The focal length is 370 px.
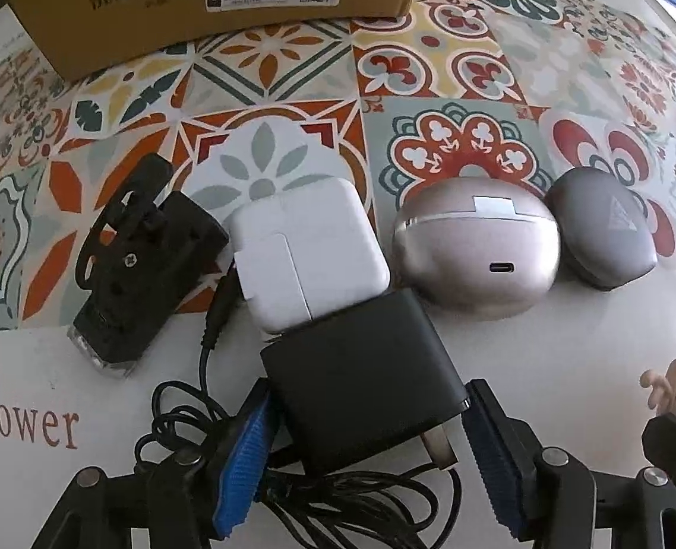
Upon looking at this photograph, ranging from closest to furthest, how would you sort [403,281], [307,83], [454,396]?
[454,396] < [403,281] < [307,83]

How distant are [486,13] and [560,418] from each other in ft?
0.838

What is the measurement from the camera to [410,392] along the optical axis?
0.097 m

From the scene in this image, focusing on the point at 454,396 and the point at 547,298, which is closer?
the point at 454,396

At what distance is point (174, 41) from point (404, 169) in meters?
0.165

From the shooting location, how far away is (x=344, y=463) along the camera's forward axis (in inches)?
3.72

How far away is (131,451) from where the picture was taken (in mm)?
118

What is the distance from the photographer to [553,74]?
0.576ft

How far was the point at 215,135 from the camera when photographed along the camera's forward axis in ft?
0.519

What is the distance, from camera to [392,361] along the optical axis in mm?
100

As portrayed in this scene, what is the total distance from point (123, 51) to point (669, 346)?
13.98 inches

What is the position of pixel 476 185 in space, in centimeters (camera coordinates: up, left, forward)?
(3.2, -4.7, 11.8)

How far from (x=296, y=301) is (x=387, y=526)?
76mm

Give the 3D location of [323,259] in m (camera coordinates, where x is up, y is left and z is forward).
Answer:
(0.005, 0.004, 0.109)

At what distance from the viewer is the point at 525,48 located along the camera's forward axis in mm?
182

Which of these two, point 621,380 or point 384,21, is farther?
point 384,21

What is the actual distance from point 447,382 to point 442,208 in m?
0.056

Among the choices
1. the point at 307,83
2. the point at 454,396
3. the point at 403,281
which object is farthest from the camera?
the point at 307,83

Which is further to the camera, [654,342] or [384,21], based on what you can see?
[384,21]

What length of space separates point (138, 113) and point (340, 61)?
0.113m

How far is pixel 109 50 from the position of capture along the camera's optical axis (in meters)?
0.163

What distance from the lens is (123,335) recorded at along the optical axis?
4.40 inches

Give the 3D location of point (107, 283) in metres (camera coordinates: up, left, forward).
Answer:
(-0.002, 0.081, 0.110)
